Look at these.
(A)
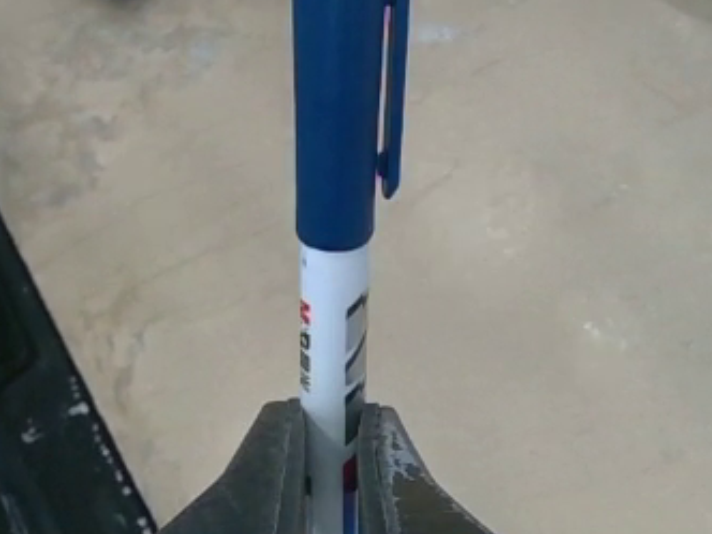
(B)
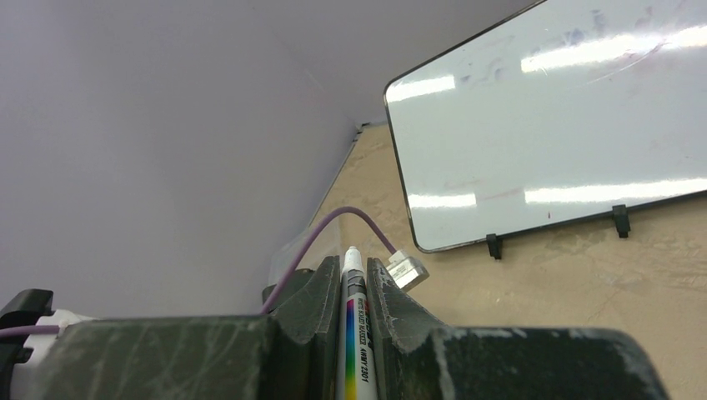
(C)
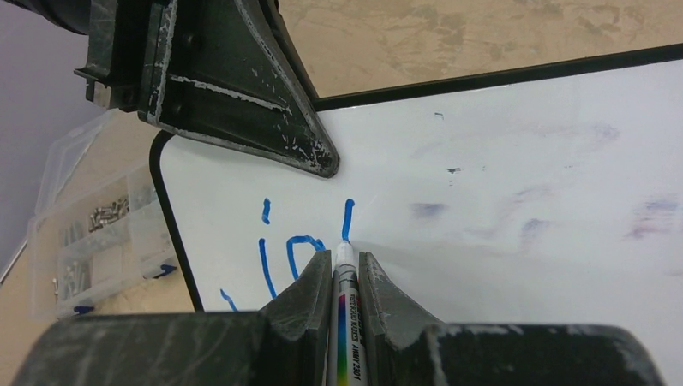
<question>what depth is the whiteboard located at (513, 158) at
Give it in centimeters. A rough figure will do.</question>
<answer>16 cm.</answer>
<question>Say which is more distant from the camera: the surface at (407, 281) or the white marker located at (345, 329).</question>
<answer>The surface at (407, 281).</answer>
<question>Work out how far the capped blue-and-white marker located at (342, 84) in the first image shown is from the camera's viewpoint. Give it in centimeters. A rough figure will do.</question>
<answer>12 cm.</answer>
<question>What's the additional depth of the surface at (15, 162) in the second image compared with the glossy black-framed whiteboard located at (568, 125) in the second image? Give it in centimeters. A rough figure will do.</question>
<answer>11 cm.</answer>
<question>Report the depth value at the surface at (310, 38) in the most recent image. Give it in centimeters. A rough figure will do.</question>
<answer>48 cm.</answer>
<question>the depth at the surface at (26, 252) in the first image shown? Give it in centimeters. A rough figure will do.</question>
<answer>52 cm.</answer>
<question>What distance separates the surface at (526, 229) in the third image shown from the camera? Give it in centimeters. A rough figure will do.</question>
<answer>16 cm.</answer>
